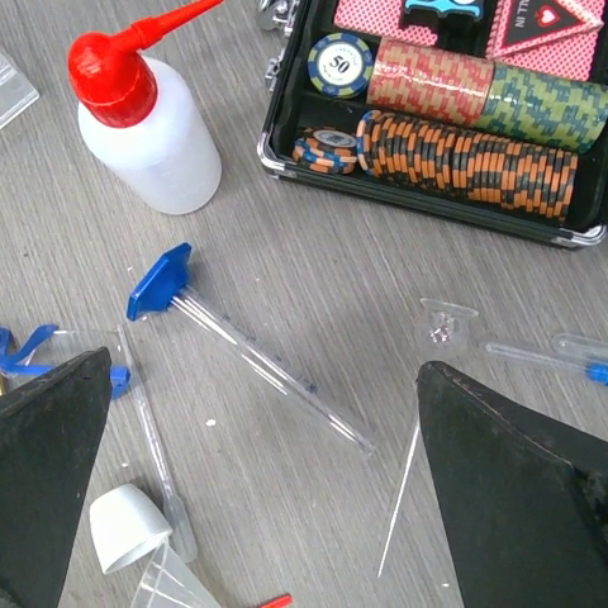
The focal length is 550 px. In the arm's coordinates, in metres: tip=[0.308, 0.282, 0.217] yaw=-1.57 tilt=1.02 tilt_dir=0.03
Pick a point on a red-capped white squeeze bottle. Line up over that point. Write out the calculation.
Red-capped white squeeze bottle: at (145, 132)
Where the gripper would land: (285, 375)
Offset right in the image ~ -0.062 m
Offset up in the image ~ 0.112 m
Image right, in the arm's axes = (cos(yaw), sin(yaw)) = (cos(-1.57), sin(-1.57)) = (0.001, -1.000)
Image up, in the arm's axes = (-sin(yaw), cos(yaw)) = (1.000, 0.001)
Move = offset right * image right + offset up * image up = -0.062 * (0.001, -1.000) + 0.112 * (1.000, 0.001) = (0.112, 0.062) m
Target = tip + move = (0.308, 0.282) + (0.112, 0.062) = (0.420, 0.344) m
Distance to move = sqrt(0.112**2 + 0.062**2) = 0.128 m
Lined up already (within 0.02 m)? 0.128 >= 0.02, so no
